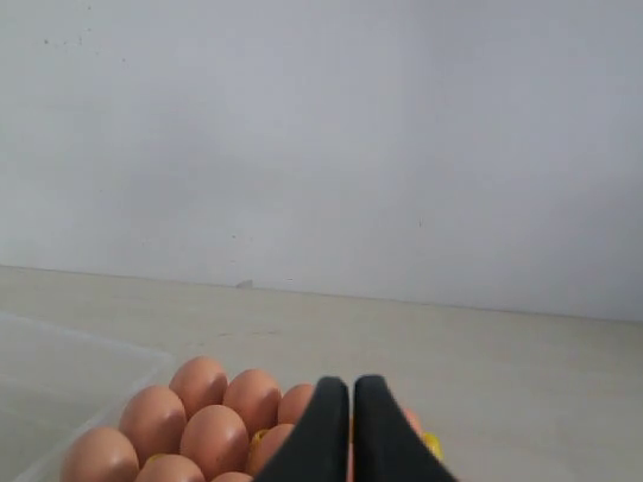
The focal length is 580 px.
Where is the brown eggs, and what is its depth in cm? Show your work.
Position in the image: (210, 442)
Edge pixels: (191, 417), (243, 468)
Size in the image = √((243 − 191)² + (468 − 417)²) = 73 px
Real size ≈ 4.6 cm
Distance = focal length × real size ÷ size in the image = 580 × 4.6 ÷ 73 = 36.5 cm
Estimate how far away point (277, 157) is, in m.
0.683
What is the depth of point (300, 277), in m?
0.743
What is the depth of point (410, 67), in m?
0.619
